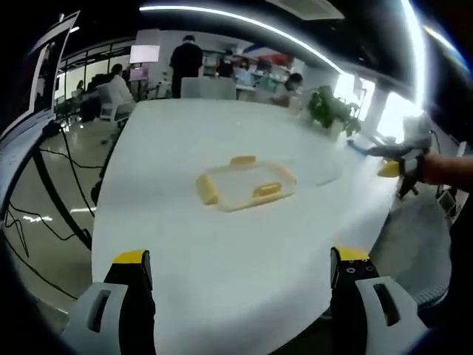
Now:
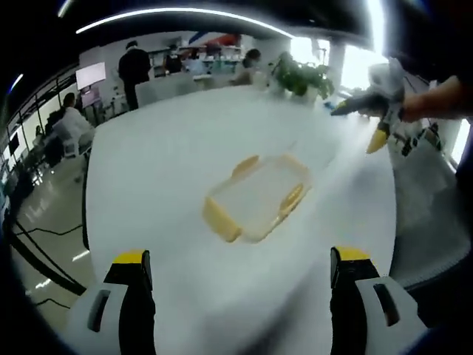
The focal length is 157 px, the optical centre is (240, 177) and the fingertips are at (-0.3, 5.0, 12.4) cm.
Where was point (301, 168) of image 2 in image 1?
[290, 178]
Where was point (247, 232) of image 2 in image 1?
[222, 203]
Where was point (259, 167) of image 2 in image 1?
[256, 167]
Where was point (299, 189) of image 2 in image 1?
[275, 187]
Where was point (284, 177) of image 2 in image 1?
[270, 177]
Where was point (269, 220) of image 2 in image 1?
[242, 200]
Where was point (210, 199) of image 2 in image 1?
[206, 174]
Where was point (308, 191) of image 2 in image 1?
[288, 195]
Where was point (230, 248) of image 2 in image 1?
[204, 210]
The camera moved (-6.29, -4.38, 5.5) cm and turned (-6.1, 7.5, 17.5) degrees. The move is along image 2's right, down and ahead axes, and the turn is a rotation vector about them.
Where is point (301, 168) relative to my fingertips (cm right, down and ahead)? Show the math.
Match in image 1: (290, 178)
Lens distortion: small
With the camera's turn undone = (290, 178) rotated by (6.1, -7.5, -17.5) degrees = (264, 150)
Shift in x = 264 - 301 = -37 px
Pixels from centre = 264 - 240 = 24 px
Depth = (focal length * move right - pixels from centre * move ahead) / shift = (157 * (-6.29) - 24 * 5.5) / (-37) = (-987.53 - 132) / (-37) = -1119.53 / (-37) = 30.3 cm
Right of the camera: about 12.3 cm
Down from the camera: about -1.9 cm
From the fingertips = (right, down, depth) - fingertips = (12.3, -1.9, 30.3) - (-0.3, 5.0, 12.4) = (12.6, -6.9, 17.9) cm
Would closing now pinch that exact spot? no
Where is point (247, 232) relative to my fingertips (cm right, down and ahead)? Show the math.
Match in image 1: (222, 203)
Lens distortion: small
With the camera's turn undone = (222, 203) rotated by (6.1, -7.5, -17.5) degrees = (208, 194)
Shift in x = 208 - 247 = -39 px
Pixels from centre = 208 - 240 = -32 px
Depth = (focal length * move right - pixels from centre * move ahead) / shift = (157 * (-6.29) - (-32) * 5.5) / (-39) = (-987.53 - (-176)) / (-39) = -811.53 / (-39) = 20.8 cm
Right of the camera: about 0.9 cm
Down from the camera: about 7.6 cm
From the fingertips = (right, down, depth) - fingertips = (0.9, 7.6, 20.8) - (-0.3, 5.0, 12.4) = (1.2, 2.6, 8.4) cm
Would closing now pinch that exact spot? no
